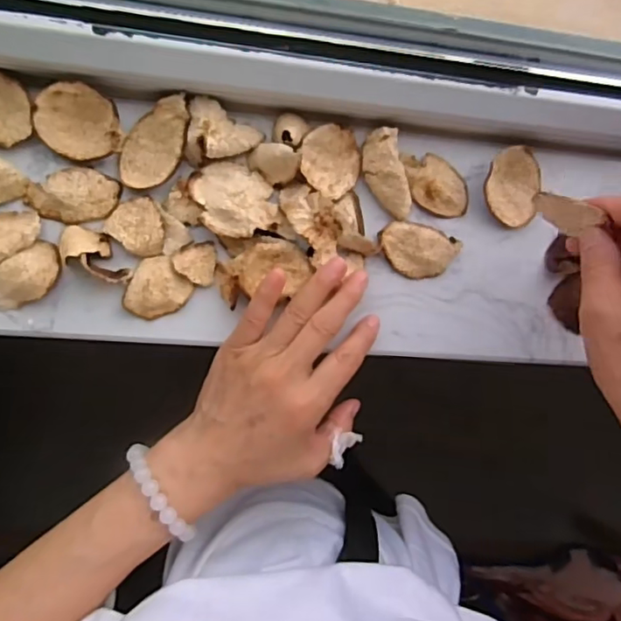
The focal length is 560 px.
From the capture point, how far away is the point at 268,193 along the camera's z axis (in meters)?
0.363

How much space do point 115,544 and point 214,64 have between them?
0.290 meters

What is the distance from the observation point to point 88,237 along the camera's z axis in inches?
13.54

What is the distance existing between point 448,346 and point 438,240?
75 millimetres

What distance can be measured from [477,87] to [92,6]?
23.1 cm

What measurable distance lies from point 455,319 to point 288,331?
125mm

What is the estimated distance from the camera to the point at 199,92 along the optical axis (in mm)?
343

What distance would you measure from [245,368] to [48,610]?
0.174 meters

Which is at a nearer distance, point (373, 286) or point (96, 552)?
point (96, 552)

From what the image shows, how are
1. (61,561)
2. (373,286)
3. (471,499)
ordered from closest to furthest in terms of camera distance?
(61,561) < (373,286) < (471,499)

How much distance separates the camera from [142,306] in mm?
351

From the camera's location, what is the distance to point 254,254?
0.352 m

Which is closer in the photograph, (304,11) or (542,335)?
(304,11)

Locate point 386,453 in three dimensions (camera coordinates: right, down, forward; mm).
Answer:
(146, 277, 1085)

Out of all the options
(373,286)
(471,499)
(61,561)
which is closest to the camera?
(61,561)

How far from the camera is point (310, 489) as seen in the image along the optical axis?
1.587 feet

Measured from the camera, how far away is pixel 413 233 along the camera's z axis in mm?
376

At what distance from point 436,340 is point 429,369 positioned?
0.711 m

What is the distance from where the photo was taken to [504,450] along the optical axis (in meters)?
1.026

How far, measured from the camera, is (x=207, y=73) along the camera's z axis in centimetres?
33.3

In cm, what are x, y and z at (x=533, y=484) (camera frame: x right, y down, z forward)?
(39.7, 31.0, 100.0)

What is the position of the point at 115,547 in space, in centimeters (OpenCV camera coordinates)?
(-11.5, 14.1, 33.2)

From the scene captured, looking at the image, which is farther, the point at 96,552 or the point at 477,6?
the point at 477,6
